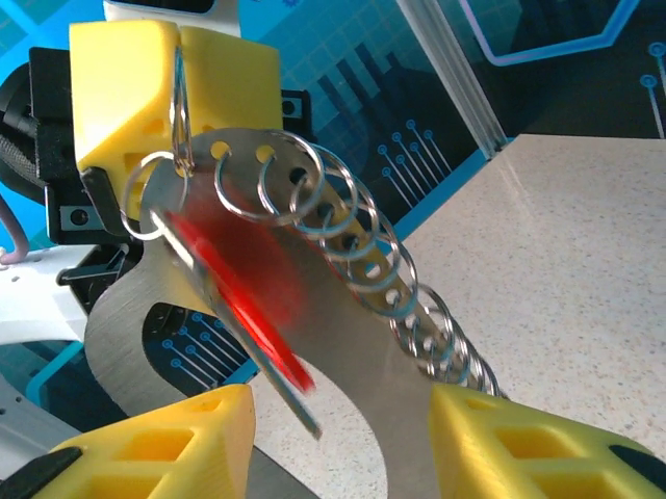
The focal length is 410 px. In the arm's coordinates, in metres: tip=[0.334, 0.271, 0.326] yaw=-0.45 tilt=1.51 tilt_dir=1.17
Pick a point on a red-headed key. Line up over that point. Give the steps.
Red-headed key: pixel (245, 301)
Where the gripper would land: (340, 404)
Offset right in the image ≈ -0.001 m
Offset up in the image ≈ 0.004 m
Image right, in the arm's axes = (cos(yaw), sin(yaw)) = (cos(-0.45), sin(-0.45)) = (0.900, -0.435)
Image up, in the arm's axes = (-sin(yaw), cos(yaw)) = (0.435, 0.900)
Move = offset right · image right + offset up · image up = -0.001 · (0.900, -0.435) + 0.004 · (0.435, 0.900) = (0.001, 0.004) m
Target = tip + move = (0.334, 0.271) + (0.001, 0.004) = (0.335, 0.275) m
Distance to move = √(0.001² + 0.004²) = 0.004 m
Already lined up (within 0.02 m)? 0.004 < 0.02, so yes
